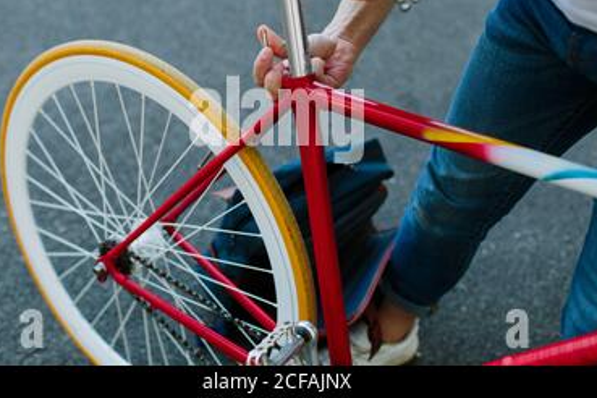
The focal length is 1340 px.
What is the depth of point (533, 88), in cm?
204.0
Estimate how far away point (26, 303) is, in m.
2.688
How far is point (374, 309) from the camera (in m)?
2.524
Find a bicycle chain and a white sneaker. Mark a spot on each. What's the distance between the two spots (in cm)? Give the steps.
Bicycle chain: pixel (199, 300), depth ≈ 232.2 cm
White sneaker: pixel (384, 351), depth ≈ 251.5 cm
Difference across the image ≈ 35.7 cm
Depth difference = 251.5 - 232.2 = 19.3 cm
Total distance = √(difference across the image² + depth difference²) = √(35.7² + 19.3²) = 40.6 cm
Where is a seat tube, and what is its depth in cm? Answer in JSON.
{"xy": [314, 172], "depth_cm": 197.1}
